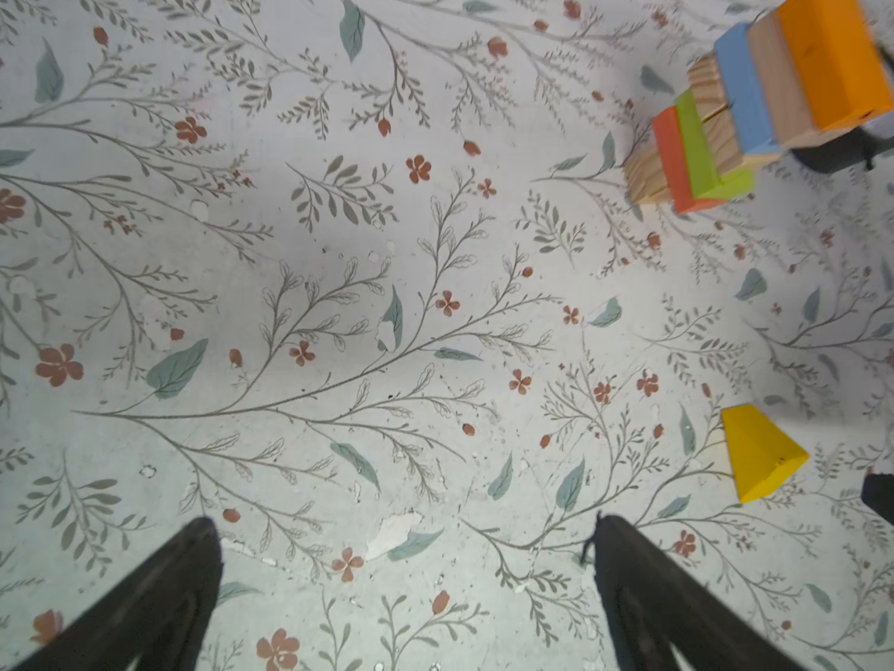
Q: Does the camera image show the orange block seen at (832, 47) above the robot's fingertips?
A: Yes.
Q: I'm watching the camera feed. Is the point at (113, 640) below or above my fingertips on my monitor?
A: The point at (113, 640) appears below the fingertips in the picture.
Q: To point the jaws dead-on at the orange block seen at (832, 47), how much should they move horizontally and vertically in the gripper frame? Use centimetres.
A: Go 18.2 cm right and 10.6 cm up.
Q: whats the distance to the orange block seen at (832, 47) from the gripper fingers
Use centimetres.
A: I'd put it at 25.0 cm.
